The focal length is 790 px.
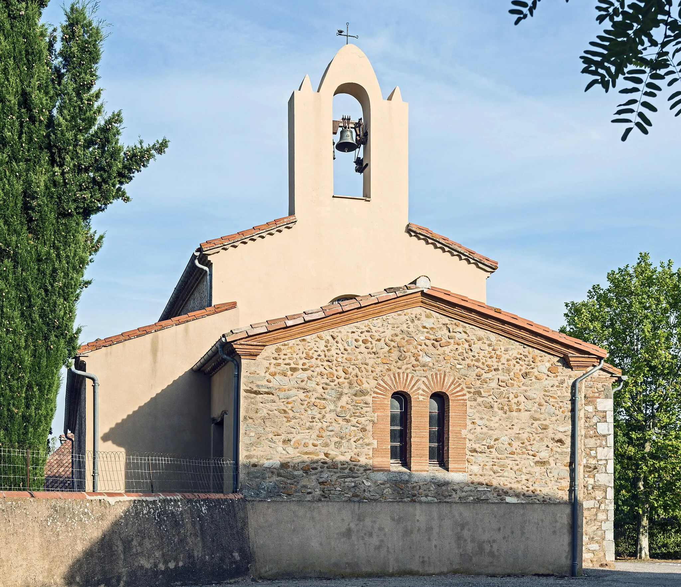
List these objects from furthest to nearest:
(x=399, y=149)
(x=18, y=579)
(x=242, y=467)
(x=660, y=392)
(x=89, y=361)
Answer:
(x=660, y=392)
(x=399, y=149)
(x=89, y=361)
(x=242, y=467)
(x=18, y=579)

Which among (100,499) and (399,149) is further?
(399,149)

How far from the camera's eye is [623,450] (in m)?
28.4

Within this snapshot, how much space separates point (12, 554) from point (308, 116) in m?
11.2

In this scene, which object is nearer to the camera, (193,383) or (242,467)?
(242,467)

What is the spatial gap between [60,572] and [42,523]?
2.11ft

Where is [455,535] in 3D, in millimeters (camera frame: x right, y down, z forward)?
(1921, 4062, 13219)

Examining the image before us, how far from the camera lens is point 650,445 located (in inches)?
1118

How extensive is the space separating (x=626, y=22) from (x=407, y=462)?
9919mm

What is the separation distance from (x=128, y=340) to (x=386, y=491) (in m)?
6.05

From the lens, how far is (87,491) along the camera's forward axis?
38.5ft

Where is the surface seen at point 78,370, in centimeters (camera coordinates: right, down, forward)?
(-509, 149, 1535)

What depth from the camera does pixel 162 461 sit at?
51.0 feet

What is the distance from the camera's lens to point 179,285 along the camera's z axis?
19594 millimetres

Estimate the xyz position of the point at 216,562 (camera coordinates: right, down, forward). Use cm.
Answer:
(-179, 389, 1141)

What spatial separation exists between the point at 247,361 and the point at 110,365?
4.06 m

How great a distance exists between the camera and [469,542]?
13250mm

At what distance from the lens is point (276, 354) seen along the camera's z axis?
12.9 m

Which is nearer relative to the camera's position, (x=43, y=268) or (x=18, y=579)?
(x=18, y=579)

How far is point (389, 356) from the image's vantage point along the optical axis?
1341 cm

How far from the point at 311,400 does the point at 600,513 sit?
7915 millimetres

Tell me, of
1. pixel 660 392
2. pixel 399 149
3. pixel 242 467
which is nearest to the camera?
pixel 242 467

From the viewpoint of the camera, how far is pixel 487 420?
44.8ft
